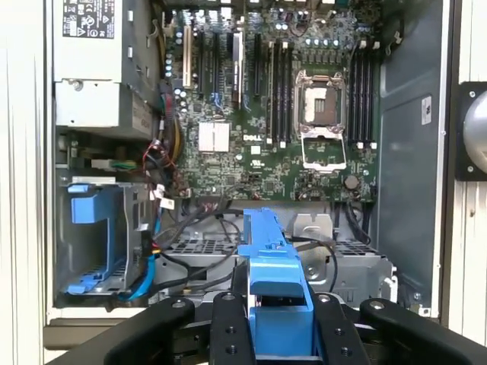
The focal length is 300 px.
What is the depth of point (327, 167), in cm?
42.0
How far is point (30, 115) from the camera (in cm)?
46.2
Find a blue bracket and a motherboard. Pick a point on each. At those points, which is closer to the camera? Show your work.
Blue bracket: at (281, 328), depth ~ 10.1 cm
Motherboard: at (275, 85), depth ~ 45.0 cm
Depths: 10.1 < 45.0
Closer: blue bracket
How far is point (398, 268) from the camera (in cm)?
39.2
